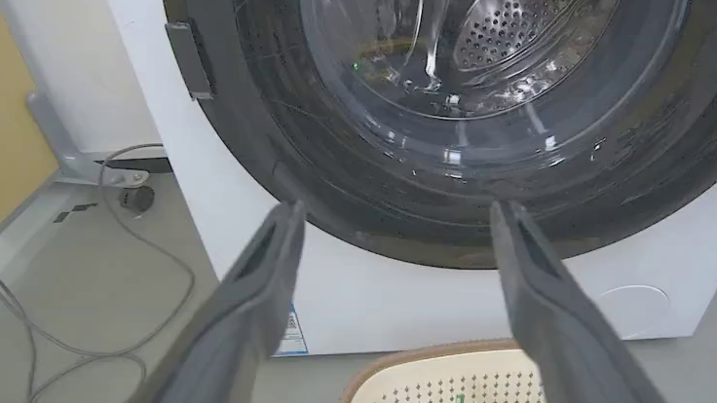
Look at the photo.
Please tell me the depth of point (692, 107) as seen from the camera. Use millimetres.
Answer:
It's roughly 360 millimetres from the lens.
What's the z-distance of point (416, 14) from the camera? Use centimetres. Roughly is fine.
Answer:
41 centimetres, roughly.
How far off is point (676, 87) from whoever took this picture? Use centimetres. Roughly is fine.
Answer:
Looks like 36 centimetres.
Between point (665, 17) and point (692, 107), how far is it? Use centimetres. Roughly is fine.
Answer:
About 8 centimetres, straight-line.
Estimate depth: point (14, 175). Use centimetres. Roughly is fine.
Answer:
Roughly 96 centimetres from the viewpoint.
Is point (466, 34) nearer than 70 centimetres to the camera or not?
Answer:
yes
